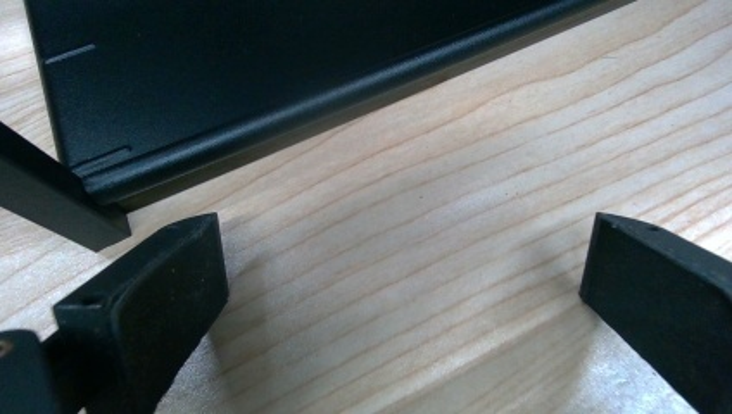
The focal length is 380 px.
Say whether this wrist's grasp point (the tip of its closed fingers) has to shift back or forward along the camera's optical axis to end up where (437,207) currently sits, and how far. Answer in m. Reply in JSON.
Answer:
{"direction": "forward", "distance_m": 0.047}

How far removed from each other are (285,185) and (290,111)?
32mm

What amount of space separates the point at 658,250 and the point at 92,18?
0.241 metres

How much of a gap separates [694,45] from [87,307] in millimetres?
275

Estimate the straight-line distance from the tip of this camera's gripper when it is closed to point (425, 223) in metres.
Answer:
0.046

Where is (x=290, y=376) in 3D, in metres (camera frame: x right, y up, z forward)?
(-0.027, -0.062, 0.135)

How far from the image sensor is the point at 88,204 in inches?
5.31

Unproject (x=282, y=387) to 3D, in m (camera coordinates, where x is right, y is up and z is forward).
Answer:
(-0.030, -0.065, 0.134)

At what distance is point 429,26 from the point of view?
0.561 ft

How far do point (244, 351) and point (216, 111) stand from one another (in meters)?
0.096

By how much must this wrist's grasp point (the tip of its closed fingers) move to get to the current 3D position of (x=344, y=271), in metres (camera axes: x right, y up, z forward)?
(-0.018, -0.018, 0.037)

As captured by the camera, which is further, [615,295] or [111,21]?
[111,21]

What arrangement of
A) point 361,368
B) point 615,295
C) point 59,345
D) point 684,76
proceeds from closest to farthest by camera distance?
point 59,345, point 615,295, point 361,368, point 684,76

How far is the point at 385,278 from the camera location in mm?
149

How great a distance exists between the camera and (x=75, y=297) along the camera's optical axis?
69mm

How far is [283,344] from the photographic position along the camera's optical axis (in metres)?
0.140

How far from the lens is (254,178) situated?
0.546 ft

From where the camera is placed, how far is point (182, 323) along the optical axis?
91mm

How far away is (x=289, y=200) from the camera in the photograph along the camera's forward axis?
0.162 m

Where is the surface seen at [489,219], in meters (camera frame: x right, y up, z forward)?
(0.052, -0.005, 0.158)

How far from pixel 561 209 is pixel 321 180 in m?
0.104

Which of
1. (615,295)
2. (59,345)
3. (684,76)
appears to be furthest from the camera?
(684,76)

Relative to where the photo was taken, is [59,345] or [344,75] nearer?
[59,345]

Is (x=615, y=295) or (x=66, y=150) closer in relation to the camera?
(x=615, y=295)

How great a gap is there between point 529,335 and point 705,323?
0.070 metres

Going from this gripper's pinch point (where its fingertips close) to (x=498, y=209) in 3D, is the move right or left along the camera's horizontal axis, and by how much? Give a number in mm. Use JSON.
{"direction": "right", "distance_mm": 47}

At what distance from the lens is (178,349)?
0.291 feet
